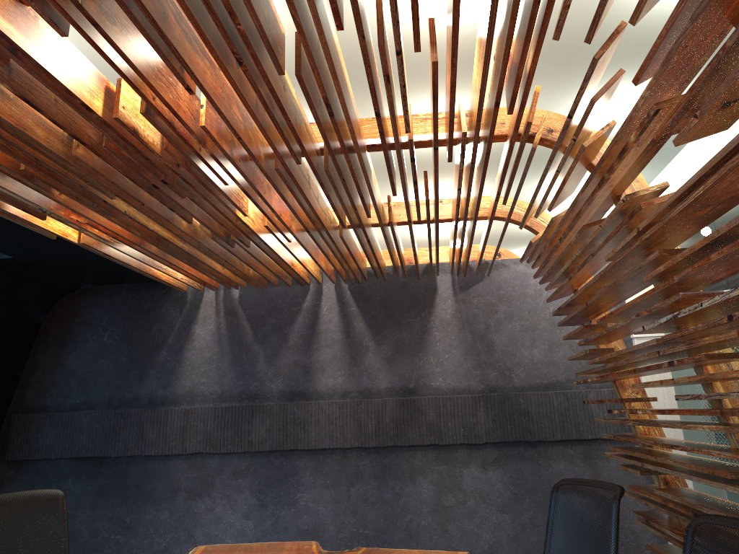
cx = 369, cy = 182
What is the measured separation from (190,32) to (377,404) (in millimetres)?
4817

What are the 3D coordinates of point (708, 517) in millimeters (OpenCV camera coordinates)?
(1217, 1205, 2273)

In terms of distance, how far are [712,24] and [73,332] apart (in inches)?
272

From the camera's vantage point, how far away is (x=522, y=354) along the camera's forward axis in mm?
6374

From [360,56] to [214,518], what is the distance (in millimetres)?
4928

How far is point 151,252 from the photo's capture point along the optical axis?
17.0 ft

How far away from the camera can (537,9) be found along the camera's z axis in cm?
221

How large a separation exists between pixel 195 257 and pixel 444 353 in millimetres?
2706

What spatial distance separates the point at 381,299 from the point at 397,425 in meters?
1.25

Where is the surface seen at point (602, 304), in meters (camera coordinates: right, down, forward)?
(1.50, 0.79, 4.09)

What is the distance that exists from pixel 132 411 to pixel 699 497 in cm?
530

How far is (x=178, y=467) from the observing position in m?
6.35

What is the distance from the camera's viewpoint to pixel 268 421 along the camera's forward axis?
6388mm

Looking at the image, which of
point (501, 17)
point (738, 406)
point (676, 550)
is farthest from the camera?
point (676, 550)

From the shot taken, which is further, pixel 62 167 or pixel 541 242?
pixel 541 242

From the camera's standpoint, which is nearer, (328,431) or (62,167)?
(62,167)

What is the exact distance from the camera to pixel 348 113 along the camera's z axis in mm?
2922

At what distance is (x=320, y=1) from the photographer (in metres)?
2.25

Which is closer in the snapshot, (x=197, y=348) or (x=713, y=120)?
(x=713, y=120)

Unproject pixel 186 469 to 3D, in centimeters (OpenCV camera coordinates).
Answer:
(-183, 288, 634)

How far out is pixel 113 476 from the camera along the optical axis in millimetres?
6388

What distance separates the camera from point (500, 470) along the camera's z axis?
19.8ft

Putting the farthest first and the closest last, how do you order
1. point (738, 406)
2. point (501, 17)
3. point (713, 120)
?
point (738, 406) → point (501, 17) → point (713, 120)
